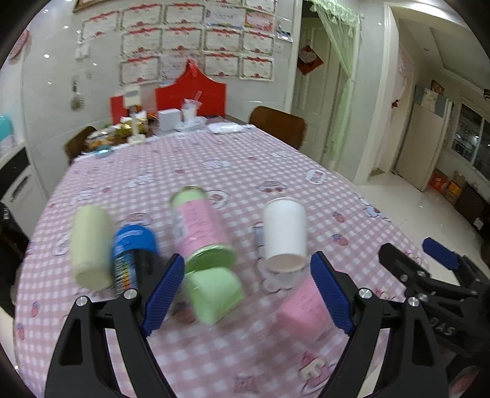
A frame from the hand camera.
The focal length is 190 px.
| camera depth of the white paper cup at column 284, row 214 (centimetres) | 25.0 |
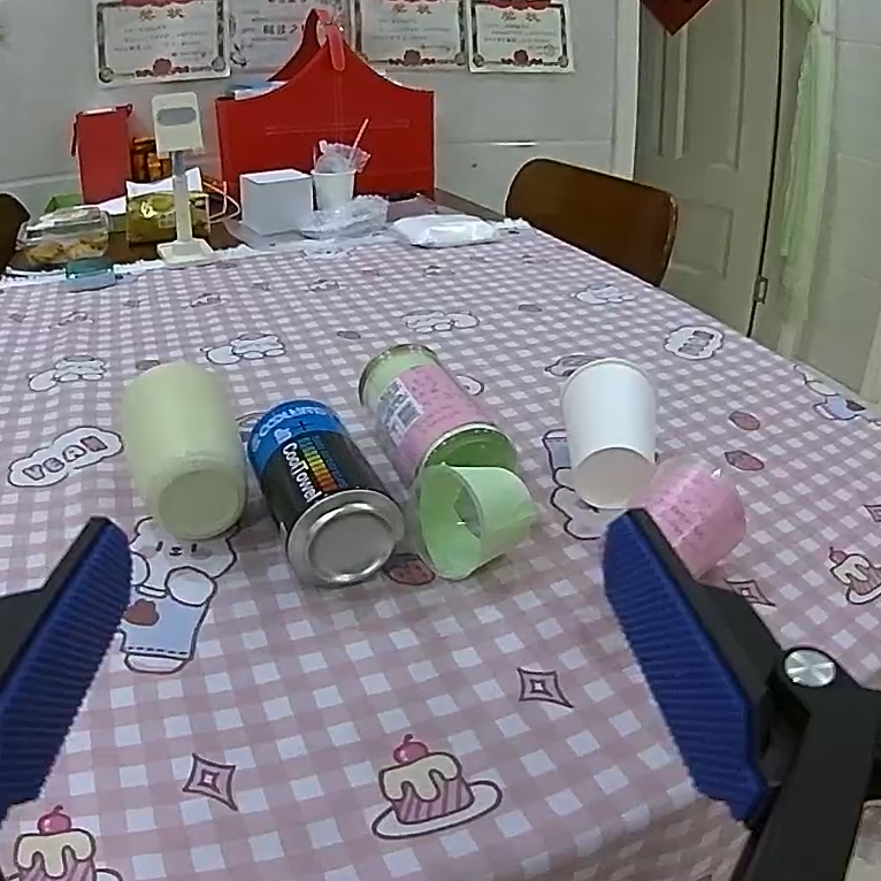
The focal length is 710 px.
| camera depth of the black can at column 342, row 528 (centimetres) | 35.2 |
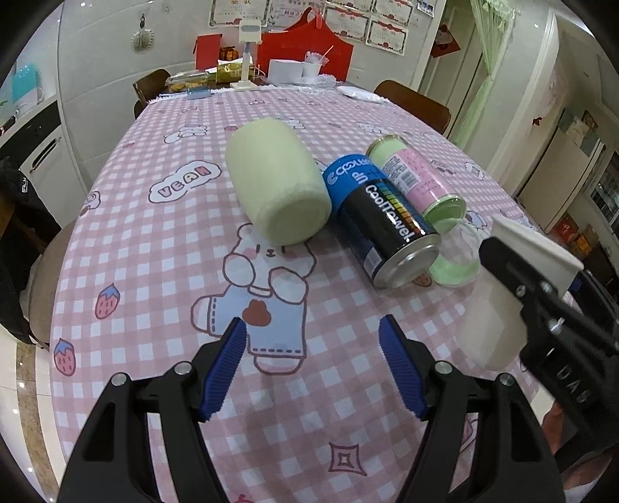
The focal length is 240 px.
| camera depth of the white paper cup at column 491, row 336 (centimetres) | 10.7 |
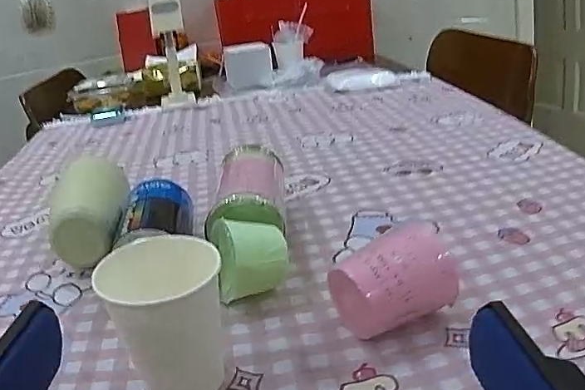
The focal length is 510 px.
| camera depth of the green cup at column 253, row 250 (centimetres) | 36.6 |
